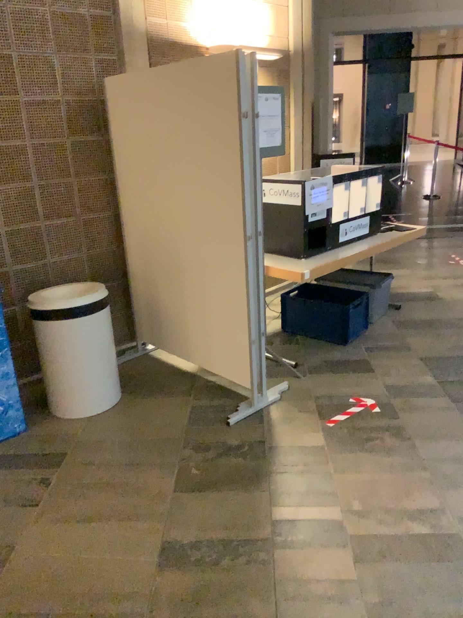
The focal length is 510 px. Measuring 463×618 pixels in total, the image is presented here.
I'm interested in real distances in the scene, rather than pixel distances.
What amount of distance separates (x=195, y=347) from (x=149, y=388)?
16.3 inches

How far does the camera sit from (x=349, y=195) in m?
3.70

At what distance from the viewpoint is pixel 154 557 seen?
2023 millimetres

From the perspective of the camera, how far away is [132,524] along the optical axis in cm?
221

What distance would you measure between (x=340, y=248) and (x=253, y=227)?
1112mm

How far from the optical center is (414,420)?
2.83 metres

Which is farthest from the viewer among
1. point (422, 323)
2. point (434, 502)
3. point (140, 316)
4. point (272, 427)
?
point (422, 323)

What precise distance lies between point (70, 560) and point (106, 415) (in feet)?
3.62

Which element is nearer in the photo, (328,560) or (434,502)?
(328,560)

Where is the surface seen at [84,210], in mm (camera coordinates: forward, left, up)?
(3504, 1002, 632)

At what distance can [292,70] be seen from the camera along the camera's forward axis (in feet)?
15.8

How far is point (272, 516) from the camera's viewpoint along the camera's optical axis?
2.19 m

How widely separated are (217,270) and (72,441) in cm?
125

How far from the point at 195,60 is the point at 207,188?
65 cm

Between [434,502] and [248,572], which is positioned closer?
[248,572]

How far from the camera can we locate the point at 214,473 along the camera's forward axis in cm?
250

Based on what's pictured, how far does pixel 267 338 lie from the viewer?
12.8 ft

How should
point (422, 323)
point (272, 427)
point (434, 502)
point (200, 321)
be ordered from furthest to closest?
point (422, 323), point (200, 321), point (272, 427), point (434, 502)

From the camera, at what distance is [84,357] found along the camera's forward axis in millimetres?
2969

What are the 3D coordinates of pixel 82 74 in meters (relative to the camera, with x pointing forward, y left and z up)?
(3.31, 0.96, 1.47)

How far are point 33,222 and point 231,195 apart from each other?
4.58ft

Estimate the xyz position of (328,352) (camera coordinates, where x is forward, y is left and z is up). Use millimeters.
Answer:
(3742, -714, -368)
